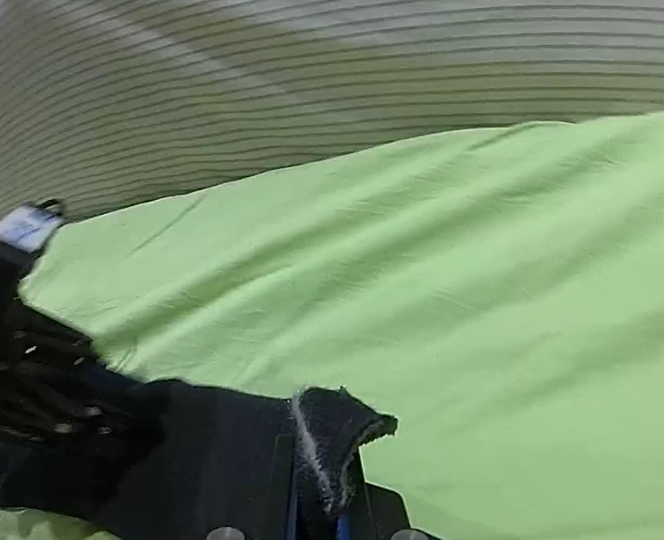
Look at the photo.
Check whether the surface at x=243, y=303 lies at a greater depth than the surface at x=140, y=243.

No

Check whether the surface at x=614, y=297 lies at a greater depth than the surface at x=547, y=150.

No

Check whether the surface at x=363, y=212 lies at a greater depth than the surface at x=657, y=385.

Yes

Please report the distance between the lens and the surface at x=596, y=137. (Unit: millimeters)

277

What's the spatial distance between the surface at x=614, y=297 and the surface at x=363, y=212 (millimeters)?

172

